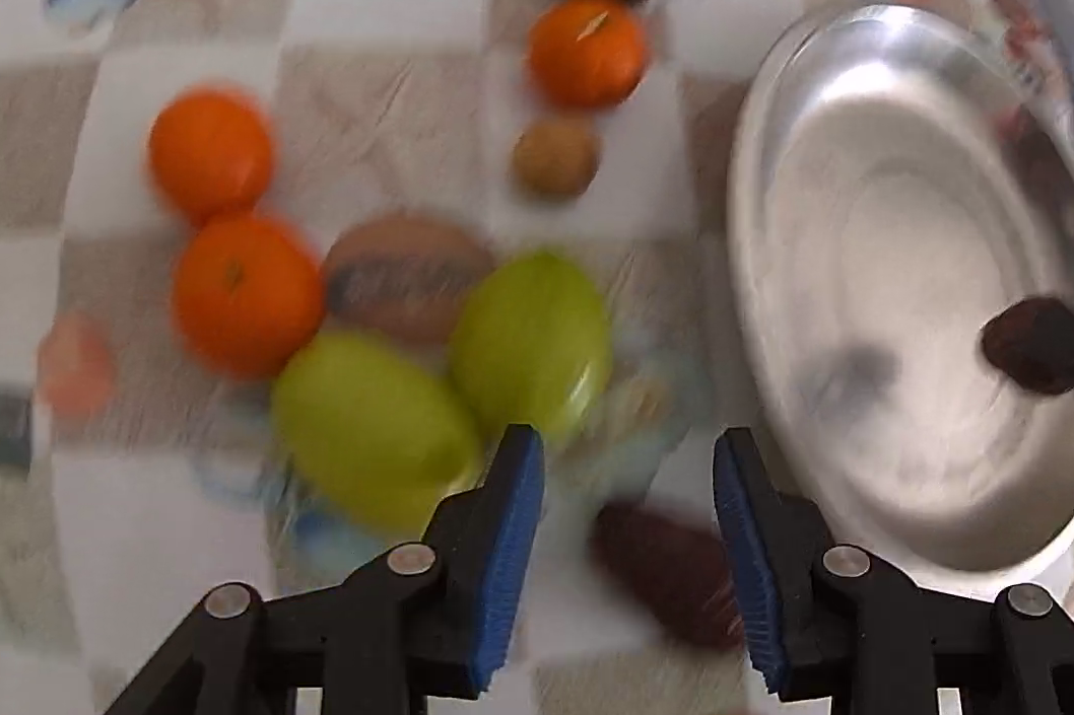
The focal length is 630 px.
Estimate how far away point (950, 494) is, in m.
0.209
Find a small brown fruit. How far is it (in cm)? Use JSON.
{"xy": [554, 156], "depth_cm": 16.4}
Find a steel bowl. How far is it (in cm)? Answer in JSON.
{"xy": [904, 198], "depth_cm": 23.6}
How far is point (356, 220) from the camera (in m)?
0.159
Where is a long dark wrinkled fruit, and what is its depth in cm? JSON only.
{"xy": [662, 559], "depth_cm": 14.8}
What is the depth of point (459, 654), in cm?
6.0
